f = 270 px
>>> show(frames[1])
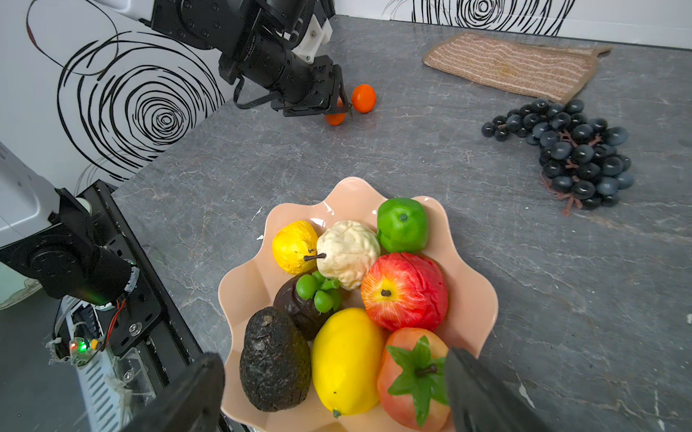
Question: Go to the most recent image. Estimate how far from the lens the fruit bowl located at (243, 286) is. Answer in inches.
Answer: Roughly 11.3 inches

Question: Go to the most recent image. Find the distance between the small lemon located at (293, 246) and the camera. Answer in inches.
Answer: Roughly 10.8 inches

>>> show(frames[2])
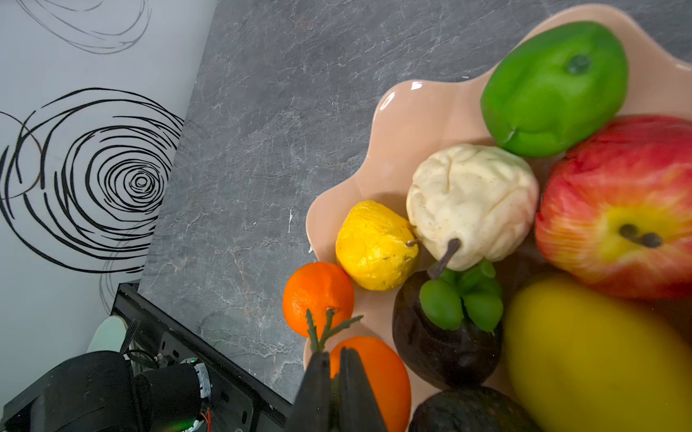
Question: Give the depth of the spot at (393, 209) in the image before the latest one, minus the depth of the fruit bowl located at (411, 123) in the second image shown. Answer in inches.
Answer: 2.1 inches

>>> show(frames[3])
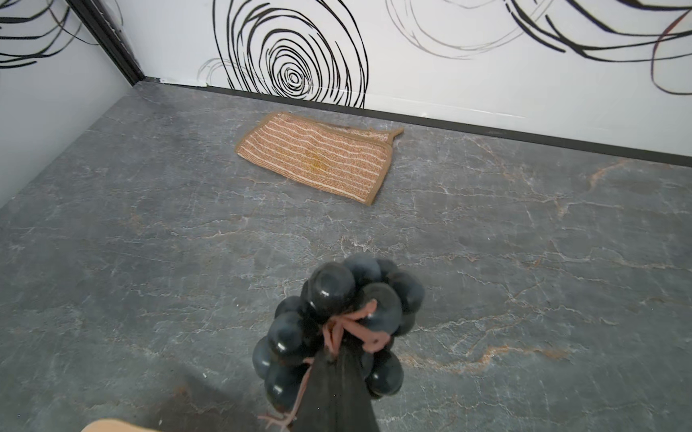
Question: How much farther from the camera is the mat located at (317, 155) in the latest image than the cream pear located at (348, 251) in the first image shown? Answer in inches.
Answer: 6.8 inches

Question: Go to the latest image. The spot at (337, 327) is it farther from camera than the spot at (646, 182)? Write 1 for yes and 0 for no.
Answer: 0

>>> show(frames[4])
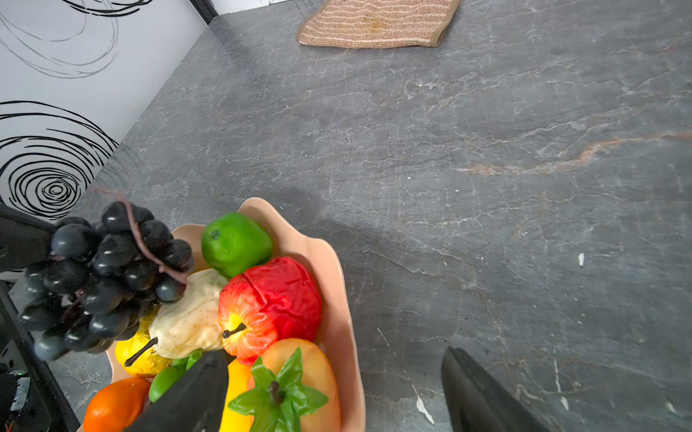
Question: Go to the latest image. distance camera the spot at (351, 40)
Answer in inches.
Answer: Roughly 15.5 inches

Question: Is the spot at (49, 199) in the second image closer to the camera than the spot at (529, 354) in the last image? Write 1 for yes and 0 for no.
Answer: 0

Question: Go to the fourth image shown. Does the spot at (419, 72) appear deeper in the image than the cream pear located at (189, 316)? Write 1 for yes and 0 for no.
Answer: 1

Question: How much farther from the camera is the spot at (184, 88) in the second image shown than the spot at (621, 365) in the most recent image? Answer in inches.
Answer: 14.6 inches

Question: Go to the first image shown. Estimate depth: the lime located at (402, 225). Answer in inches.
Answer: Roughly 9.2 inches

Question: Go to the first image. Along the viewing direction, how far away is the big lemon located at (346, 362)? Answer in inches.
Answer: Roughly 8.2 inches

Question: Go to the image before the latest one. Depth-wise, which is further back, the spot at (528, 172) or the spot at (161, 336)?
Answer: The spot at (528, 172)

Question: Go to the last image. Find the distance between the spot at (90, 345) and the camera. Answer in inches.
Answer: Roughly 6.1 inches

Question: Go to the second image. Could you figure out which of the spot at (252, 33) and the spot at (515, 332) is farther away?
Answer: The spot at (252, 33)

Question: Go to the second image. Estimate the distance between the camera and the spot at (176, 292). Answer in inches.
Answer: Roughly 15.4 inches

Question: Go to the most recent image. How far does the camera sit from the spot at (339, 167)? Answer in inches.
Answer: Roughly 12.3 inches

